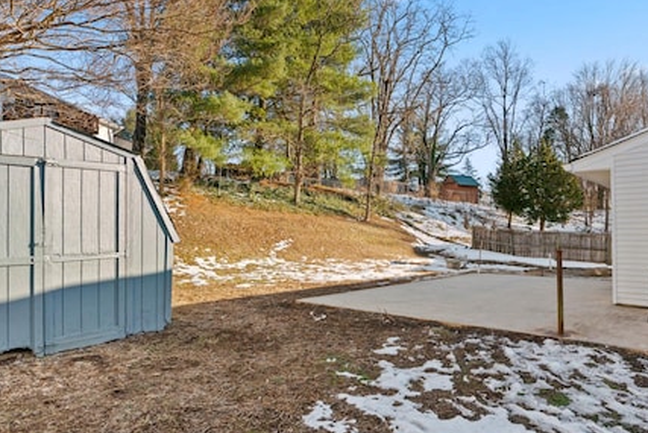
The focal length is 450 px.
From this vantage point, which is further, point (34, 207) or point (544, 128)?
point (544, 128)

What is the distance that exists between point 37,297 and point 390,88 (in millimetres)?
20071

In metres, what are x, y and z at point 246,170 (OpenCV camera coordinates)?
(-2.74, -1.63, 16.34)

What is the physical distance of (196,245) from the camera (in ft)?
37.1

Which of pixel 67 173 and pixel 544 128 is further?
pixel 544 128

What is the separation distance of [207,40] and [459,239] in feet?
46.4

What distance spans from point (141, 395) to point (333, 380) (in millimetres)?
1335

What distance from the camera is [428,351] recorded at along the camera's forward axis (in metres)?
4.06

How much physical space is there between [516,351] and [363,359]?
1.42m

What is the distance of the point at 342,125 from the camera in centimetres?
1663

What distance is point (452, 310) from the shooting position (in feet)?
19.1

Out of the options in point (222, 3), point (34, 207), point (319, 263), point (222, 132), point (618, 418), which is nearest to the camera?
point (618, 418)

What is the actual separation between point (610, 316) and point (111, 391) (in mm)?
5487

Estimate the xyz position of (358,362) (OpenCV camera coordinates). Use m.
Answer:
(0.30, 1.24, 3.79)

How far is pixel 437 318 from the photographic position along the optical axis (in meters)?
5.36

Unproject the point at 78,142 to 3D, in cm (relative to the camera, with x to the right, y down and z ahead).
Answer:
(-229, -69, 436)

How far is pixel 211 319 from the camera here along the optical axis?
555cm

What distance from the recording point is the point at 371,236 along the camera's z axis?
15.3 m

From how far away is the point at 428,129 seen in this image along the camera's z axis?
3041 cm

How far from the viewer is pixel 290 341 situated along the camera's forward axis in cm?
452

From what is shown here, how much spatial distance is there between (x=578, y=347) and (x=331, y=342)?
2.35 meters

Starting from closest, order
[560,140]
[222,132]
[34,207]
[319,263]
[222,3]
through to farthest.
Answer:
1. [34,207]
2. [222,3]
3. [319,263]
4. [222,132]
5. [560,140]

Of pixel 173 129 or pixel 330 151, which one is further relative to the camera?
pixel 330 151
